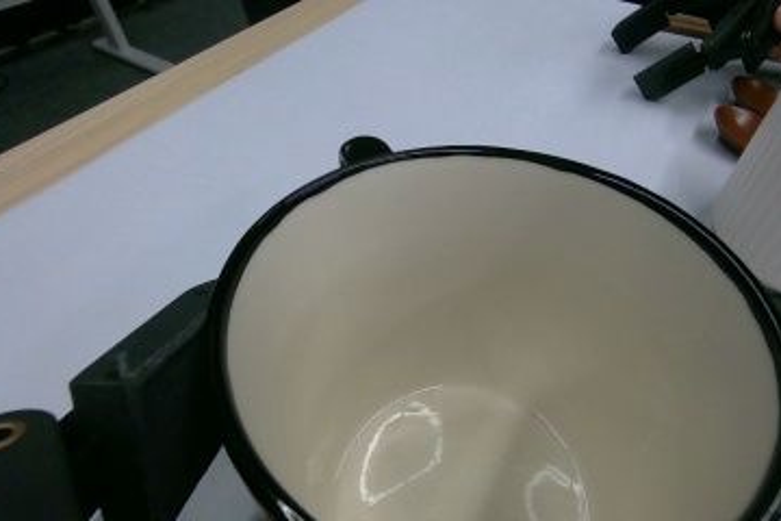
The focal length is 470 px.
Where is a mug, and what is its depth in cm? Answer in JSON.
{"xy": [506, 350], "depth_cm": 13.0}
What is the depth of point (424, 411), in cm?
13.1
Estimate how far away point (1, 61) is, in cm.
174.9
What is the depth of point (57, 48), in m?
1.83
